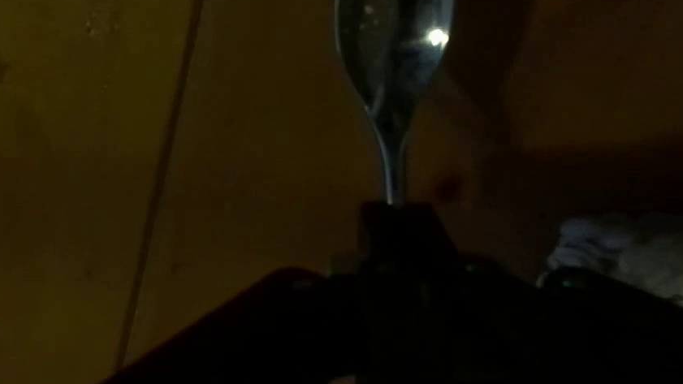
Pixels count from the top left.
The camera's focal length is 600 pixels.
the spot at (x=333, y=221) depth estimate: 0.221m
distance from camera to the spot at (x=477, y=168): 0.227m
camera range to the spot at (x=551, y=116): 0.225m
